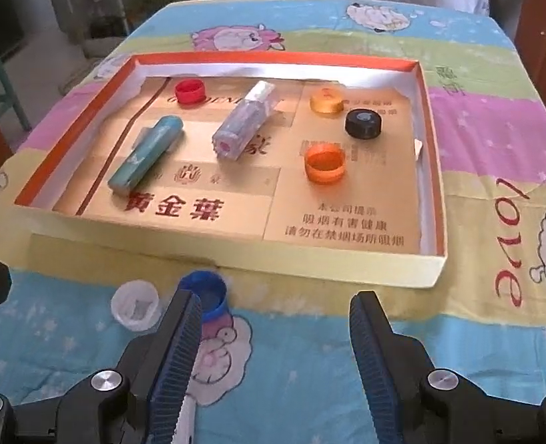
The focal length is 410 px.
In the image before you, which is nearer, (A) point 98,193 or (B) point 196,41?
(A) point 98,193

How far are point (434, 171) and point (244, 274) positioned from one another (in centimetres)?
14.2

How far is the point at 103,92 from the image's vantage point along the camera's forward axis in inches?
14.25

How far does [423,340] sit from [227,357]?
0.108m

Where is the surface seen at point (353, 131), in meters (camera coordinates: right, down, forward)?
(0.064, -0.072, 0.320)

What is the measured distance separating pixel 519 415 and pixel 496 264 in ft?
0.645

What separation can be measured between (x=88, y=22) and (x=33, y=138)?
192.1cm

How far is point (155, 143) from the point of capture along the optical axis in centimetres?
32.1

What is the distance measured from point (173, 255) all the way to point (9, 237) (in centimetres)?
15.2

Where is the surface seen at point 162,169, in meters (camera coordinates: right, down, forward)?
(-0.088, -0.041, 0.319)

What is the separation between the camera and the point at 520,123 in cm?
33.7

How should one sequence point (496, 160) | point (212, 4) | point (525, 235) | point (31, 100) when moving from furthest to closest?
point (31, 100) > point (212, 4) > point (496, 160) > point (525, 235)

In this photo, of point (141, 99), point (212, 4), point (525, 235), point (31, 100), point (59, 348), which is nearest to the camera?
point (59, 348)

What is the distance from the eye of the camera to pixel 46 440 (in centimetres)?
6.5

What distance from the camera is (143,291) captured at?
9.41 inches

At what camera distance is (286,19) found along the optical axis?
0.510 m

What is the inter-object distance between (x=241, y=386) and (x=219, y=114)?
240mm

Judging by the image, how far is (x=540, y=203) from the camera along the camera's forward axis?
0.271 metres

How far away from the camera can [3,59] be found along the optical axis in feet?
7.083

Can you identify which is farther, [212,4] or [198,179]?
[212,4]

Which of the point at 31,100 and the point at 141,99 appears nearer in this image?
the point at 141,99

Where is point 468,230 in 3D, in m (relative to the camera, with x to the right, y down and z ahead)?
(0.134, 0.007, 0.261)

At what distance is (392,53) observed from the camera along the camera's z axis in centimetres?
42.9
